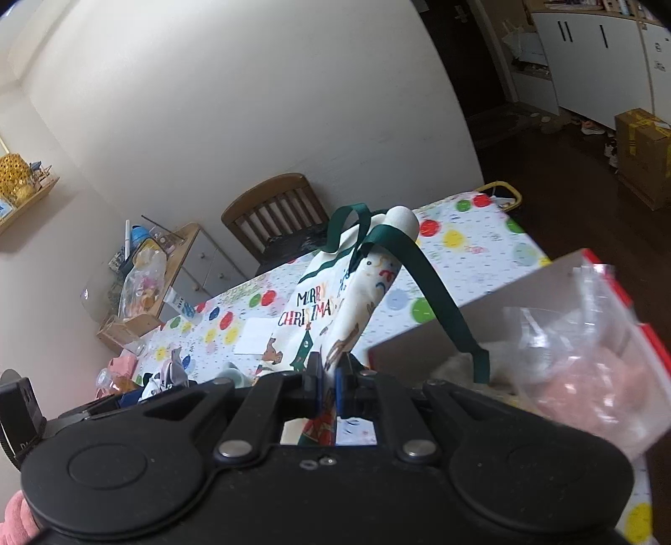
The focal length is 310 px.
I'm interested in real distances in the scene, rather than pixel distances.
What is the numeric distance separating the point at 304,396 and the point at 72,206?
1.548 m

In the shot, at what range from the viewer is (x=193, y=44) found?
33.83 inches

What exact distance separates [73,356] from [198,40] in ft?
4.241

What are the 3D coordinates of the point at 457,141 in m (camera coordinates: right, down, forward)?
(0.568, -0.636, 1.192)

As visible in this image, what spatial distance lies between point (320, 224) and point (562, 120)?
2.192m

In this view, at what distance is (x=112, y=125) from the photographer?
1.013 meters

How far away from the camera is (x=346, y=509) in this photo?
41mm

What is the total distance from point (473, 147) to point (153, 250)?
1.428 m

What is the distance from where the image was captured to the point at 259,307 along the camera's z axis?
692 millimetres

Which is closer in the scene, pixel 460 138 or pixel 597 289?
pixel 597 289

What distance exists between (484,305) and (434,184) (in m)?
1.176

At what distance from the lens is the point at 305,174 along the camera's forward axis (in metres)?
1.277

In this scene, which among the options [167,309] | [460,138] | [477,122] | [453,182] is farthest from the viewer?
[477,122]

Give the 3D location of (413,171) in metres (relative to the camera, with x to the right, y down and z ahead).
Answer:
(0.373, -0.506, 1.286)

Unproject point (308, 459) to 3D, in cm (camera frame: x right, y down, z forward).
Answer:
(-0.4, 3.4, 5.5)

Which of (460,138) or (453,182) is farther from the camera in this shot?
(453,182)

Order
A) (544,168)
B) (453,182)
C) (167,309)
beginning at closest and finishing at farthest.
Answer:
(167,309)
(453,182)
(544,168)

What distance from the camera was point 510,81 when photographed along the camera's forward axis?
2084mm

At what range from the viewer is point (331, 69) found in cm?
99.0

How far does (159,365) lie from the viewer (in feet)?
2.495

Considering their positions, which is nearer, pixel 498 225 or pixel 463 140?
pixel 498 225

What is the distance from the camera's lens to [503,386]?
0.263 m

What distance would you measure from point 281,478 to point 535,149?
248.5cm
